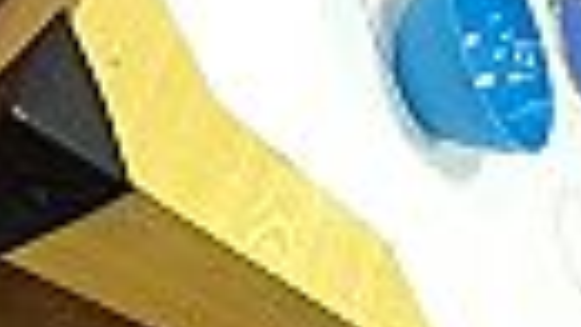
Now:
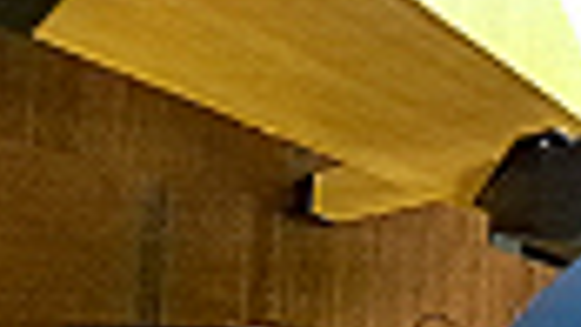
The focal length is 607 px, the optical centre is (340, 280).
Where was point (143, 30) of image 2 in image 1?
[87, 266]
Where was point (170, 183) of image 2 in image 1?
out of view
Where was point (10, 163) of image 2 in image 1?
out of view
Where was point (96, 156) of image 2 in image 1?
[33, 321]
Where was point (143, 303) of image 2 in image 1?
out of view
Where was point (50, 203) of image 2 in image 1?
out of view
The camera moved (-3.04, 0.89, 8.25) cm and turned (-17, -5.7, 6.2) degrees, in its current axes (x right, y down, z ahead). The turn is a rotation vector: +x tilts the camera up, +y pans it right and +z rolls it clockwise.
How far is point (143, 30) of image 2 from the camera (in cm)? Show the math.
Same point in image 1: (87, 266)
Lens distortion: small
Without the rotation = (87, 266) rotated by (17, 5.7, -6.2) degrees = (136, 108)
Parallax in y = 108 - 30 = 78 px
Pixels from centre = 108 - 280 = -172 px
Depth = (focal length × move down - pixels from centre × move ahead) / parallax = (607 × 0.89 - (-172) × 8.25) / 78 = (540.23 - (-1419)) / 78 = 1959.23 / 78 = 25.1 cm
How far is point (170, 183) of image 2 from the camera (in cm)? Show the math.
Same point in image 1: out of view, so can't triangulate
Depth ≈ 101.8 cm
